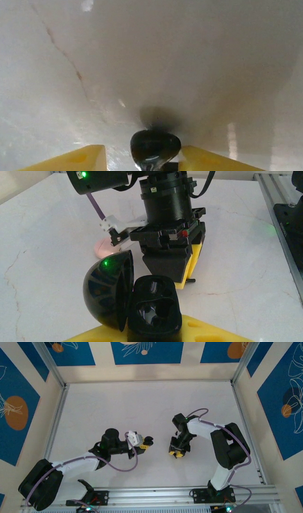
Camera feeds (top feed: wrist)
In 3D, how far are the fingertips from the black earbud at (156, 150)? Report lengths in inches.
0.5

